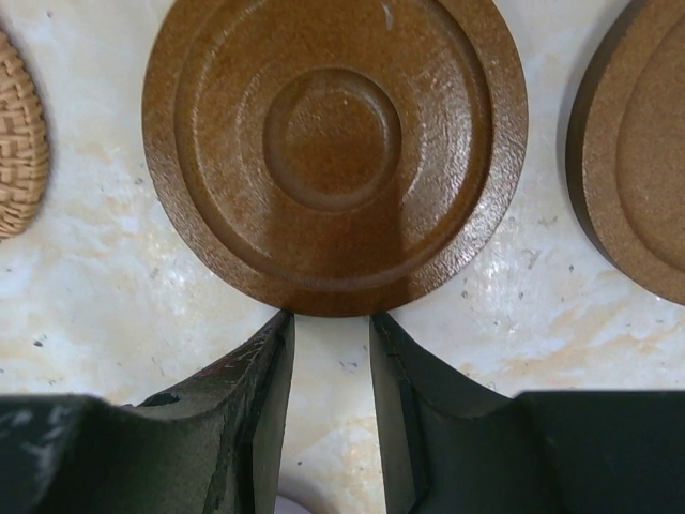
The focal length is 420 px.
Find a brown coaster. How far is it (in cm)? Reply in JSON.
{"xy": [336, 144], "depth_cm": 12.3}
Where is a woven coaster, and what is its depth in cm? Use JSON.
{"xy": [25, 152], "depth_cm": 13.2}
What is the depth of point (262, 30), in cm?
11.1
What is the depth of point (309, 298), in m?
0.137
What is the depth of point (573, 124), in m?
0.120
